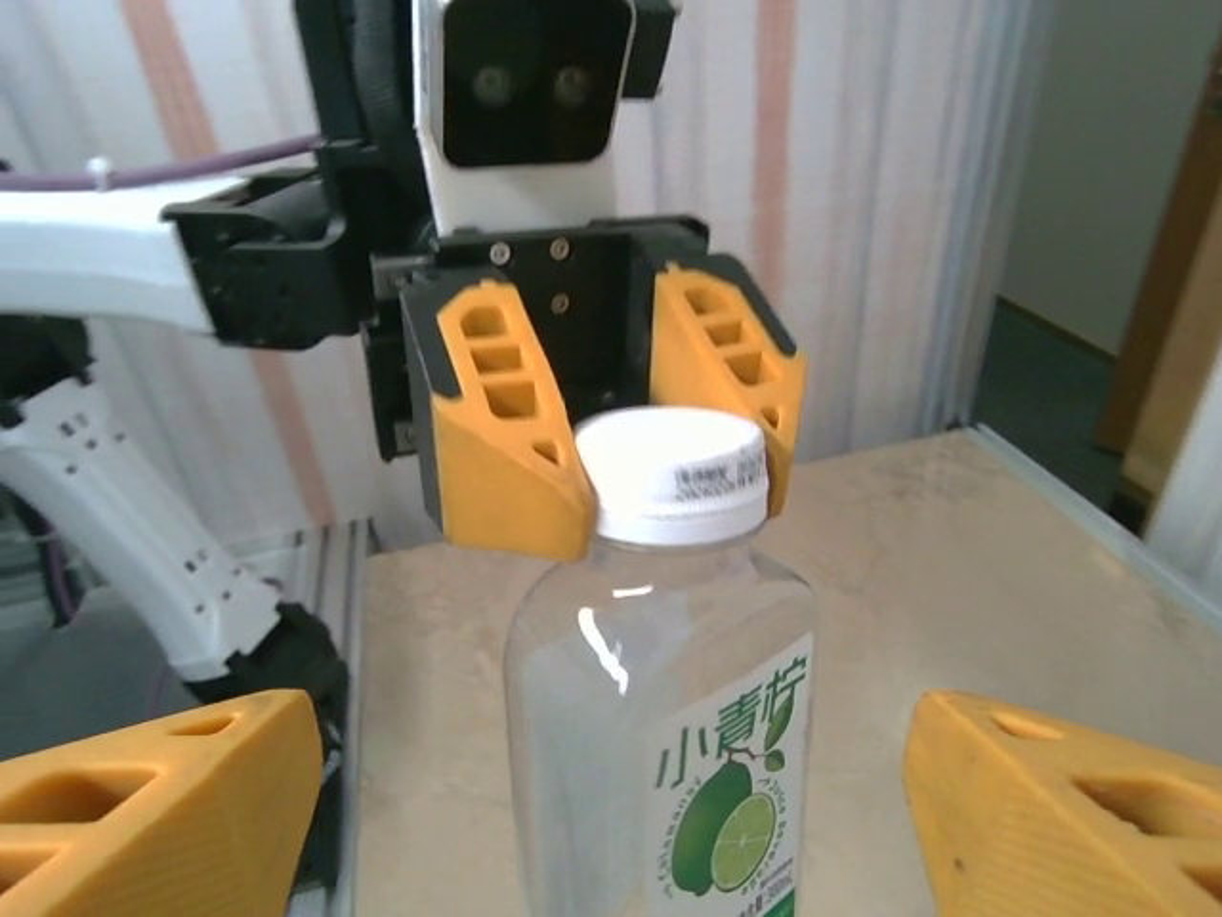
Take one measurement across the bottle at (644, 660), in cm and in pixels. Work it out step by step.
Actual size: about 6.4 cm
Edge pixels: (505, 660), (812, 660)
Size in pixels = 812 - 505 = 307 px
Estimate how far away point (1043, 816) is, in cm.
6.6
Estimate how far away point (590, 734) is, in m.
0.144
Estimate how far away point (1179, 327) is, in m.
0.708
